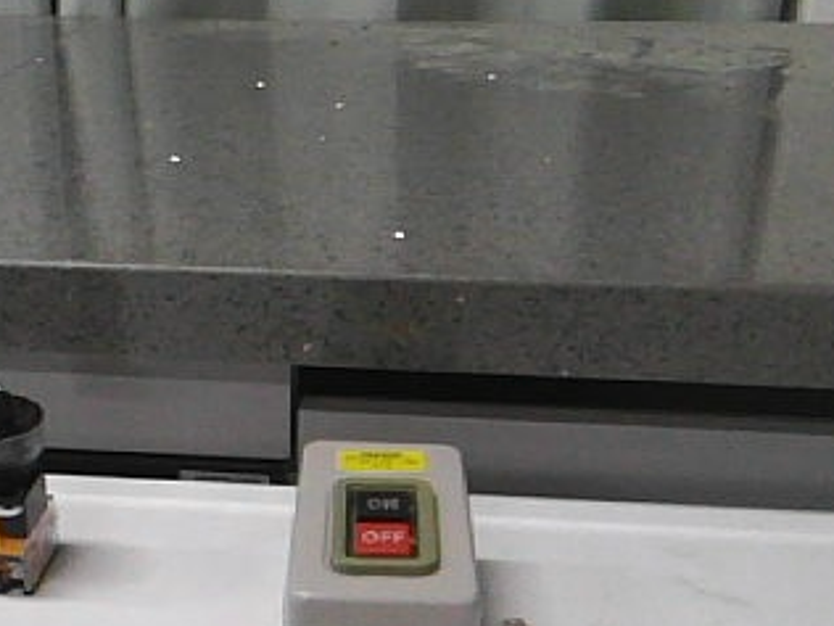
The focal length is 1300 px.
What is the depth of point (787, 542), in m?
0.50
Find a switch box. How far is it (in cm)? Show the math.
Position in the image: (384, 611)
Edge pixels: (288, 583), (478, 591)
Apparent span = √((478 − 288)² + (591 − 583)²) = 190 px
Actual span ≈ 5.6 cm
Depth = focal length × actual span ÷ apparent span = 1300 × 5.6 ÷ 190 = 38.3 cm
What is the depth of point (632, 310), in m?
0.48
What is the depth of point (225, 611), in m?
0.46
